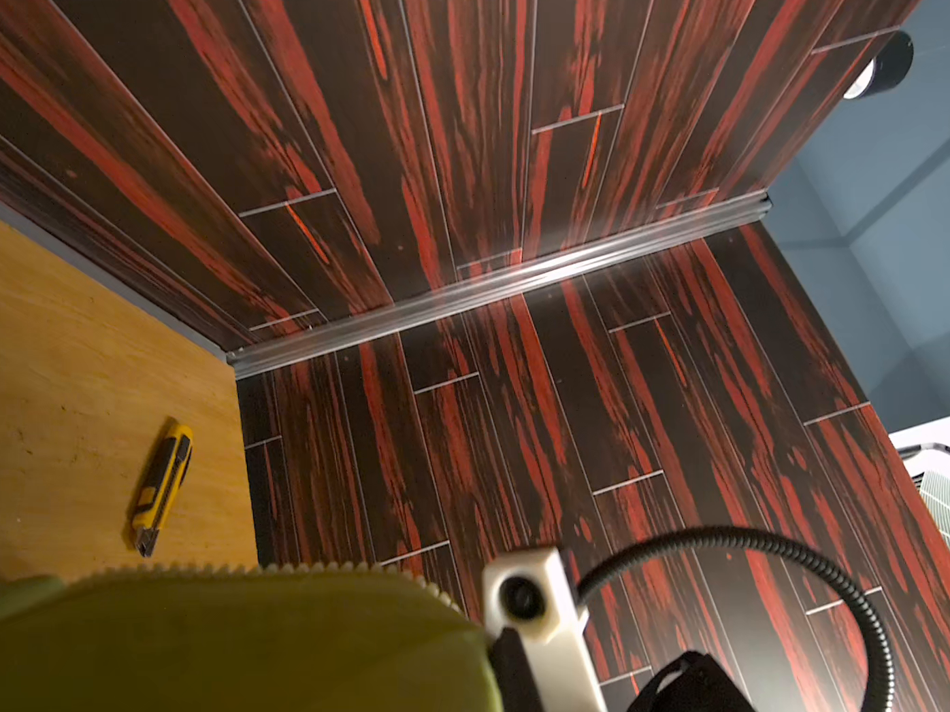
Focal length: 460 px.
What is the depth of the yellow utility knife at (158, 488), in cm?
48.4
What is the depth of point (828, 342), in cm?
73.3
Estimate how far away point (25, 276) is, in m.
0.399
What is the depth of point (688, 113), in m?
0.560
